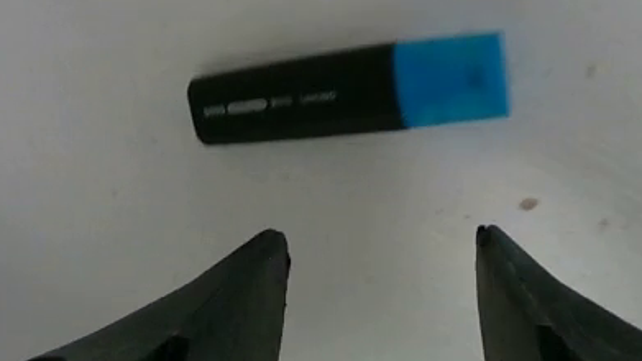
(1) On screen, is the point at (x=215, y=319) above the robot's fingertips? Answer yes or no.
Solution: No
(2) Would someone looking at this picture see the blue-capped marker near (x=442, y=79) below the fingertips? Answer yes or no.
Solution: No
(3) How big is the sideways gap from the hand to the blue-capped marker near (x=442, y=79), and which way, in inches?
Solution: 0.7 in right
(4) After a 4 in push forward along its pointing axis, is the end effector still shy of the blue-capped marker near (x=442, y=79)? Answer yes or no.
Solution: No
